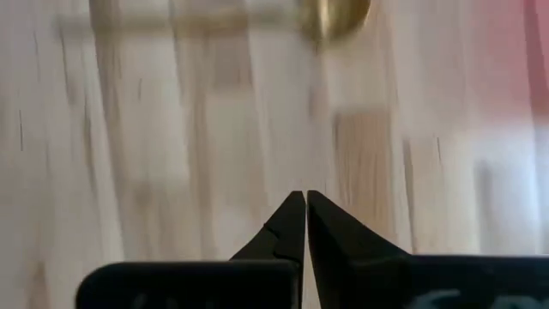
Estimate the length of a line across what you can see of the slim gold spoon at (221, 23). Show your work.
True span ≈ 17.9 cm
Edge pixels: (58, 23), (363, 23)
Span in pixels = 363 - 58 = 305 px
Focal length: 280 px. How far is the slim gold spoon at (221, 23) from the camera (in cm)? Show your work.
Depth = focal length × true span / span in pixels = 280 × 17.9 / 305 = 16.4 cm
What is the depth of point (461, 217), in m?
0.193
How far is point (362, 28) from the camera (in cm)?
17.5
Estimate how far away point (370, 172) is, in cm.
18.3
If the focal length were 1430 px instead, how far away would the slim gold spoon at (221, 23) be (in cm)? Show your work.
Depth = focal length × true span / span in pixels = 1430 × 17.9 / 305 = 83.9 cm
